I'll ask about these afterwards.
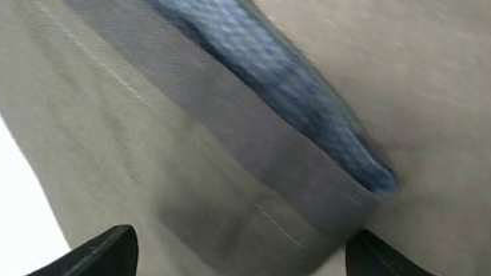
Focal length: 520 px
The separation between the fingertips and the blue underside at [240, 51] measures 5 cm.
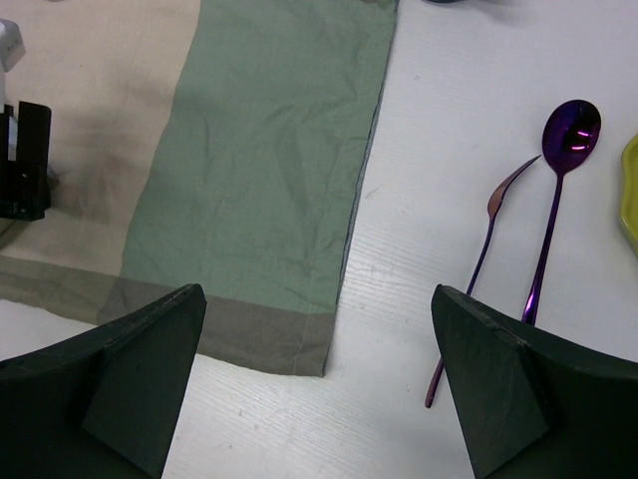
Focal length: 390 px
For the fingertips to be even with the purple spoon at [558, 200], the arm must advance 14 cm.
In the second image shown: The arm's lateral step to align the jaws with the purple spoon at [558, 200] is 19 cm right.
